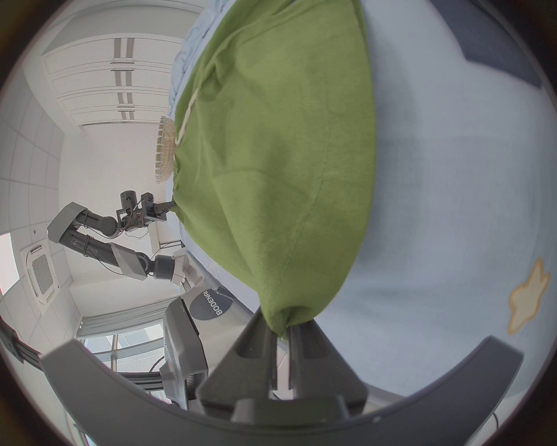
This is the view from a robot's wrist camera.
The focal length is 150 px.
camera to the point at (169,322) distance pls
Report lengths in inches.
Roughly 7.0 in.
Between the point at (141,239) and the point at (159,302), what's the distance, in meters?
Approximately 1.419 m.
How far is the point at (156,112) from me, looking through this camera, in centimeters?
Roughly 140.2 cm.
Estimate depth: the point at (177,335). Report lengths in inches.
Approximately 6.2 in.
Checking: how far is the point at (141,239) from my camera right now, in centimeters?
I'd say 240.7 cm.
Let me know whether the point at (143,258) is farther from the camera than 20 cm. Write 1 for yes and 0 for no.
1
